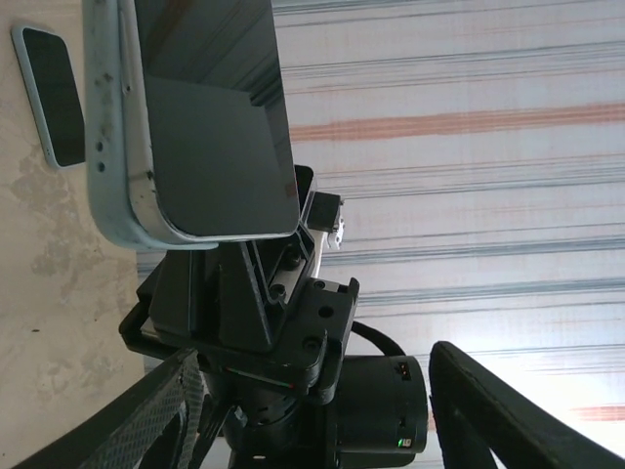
(1) What's the length of the vector from the phone at <210, 117> to pixel <363, 106>? In millimeters, please.
Solution: 612 millimeters
(2) What's the z-distance of the phone at <210, 117> from the camera? In millimeters, please.
Solution: 101 millimeters
(3) Calculate the distance from pixel <415, 196> to pixel <17, 347>. In millimeters, please.
Solution: 589 millimeters
(4) Of the two, pixel <17, 347> and pixel <472, 291>, which one is farther back?
Solution: Pixel <472, 291>
(5) Estimate how far pixel <381, 243> lies from pixel <295, 429> in the physical scene. In millimeters, please.
Solution: 492 millimeters
(6) How far do you reckon pixel <472, 291> is from pixel <444, 183>? In millimeters, please.
Solution: 198 millimeters
(7) Of pixel <295, 429> and pixel <363, 106>, which sits deeper in the scene?
Solution: Pixel <363, 106>
